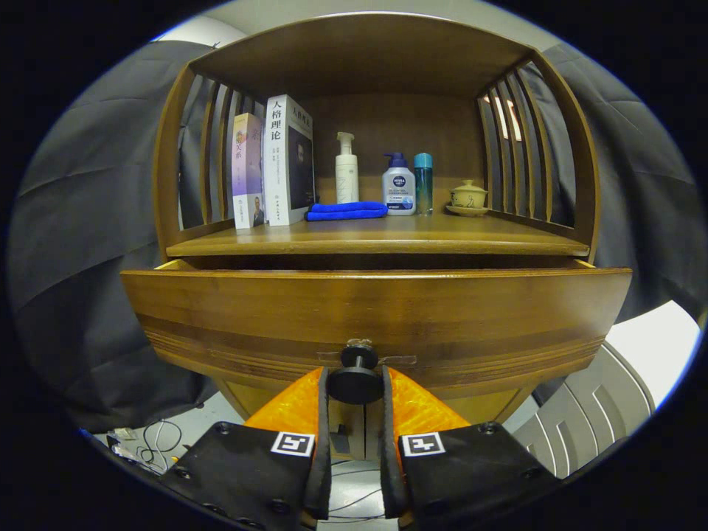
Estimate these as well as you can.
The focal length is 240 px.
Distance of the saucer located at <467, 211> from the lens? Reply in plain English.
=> The saucer located at <467, 211> lies at roughly 42.0 centimeters from the camera.
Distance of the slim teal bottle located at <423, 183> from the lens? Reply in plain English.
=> The slim teal bottle located at <423, 183> lies at roughly 42.5 centimeters from the camera.
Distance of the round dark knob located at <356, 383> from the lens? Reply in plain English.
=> The round dark knob located at <356, 383> lies at roughly 13.0 centimeters from the camera.
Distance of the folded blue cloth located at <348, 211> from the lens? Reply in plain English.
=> The folded blue cloth located at <348, 211> lies at roughly 39.3 centimeters from the camera.
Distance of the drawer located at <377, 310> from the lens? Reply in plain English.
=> The drawer located at <377, 310> lies at roughly 15.5 centimeters from the camera.
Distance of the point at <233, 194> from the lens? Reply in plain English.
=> The point at <233, 194> lies at roughly 34.8 centimeters from the camera.
